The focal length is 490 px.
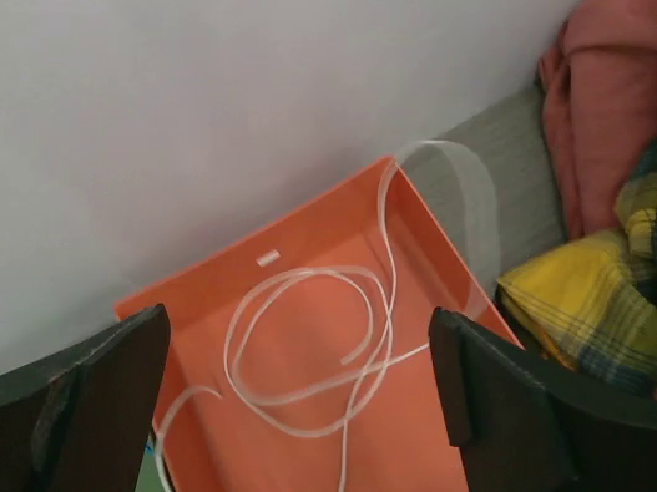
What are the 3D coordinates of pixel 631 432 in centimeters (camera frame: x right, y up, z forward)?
(3.8, -2.4, 6.2)

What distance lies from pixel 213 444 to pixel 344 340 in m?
0.10

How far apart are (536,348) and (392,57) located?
0.564 feet

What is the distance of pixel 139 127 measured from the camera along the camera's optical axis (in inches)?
8.69

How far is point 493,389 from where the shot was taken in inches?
4.20

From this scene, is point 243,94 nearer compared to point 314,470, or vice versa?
point 243,94

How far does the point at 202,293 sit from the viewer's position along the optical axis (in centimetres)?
29.5

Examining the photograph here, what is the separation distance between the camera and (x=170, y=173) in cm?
25.4

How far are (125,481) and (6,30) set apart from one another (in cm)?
15.2

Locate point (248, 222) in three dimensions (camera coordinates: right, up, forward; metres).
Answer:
(-0.053, 0.015, 0.323)

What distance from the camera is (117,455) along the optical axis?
4.26 inches

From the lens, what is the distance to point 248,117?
25.0 cm

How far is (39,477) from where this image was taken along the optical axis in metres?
0.08

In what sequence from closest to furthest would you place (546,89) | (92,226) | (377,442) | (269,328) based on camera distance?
(92,226)
(377,442)
(269,328)
(546,89)

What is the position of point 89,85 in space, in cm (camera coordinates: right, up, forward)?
(-9.6, 6.4, 19.3)

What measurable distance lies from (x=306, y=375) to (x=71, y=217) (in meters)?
0.16

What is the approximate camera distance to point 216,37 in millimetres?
205

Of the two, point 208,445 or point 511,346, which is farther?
point 208,445

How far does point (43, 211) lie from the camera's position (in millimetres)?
231

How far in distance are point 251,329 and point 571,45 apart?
0.27m

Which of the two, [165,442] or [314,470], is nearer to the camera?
[165,442]

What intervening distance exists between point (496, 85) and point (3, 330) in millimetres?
356

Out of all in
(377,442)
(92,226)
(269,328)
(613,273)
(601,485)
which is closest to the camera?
(601,485)
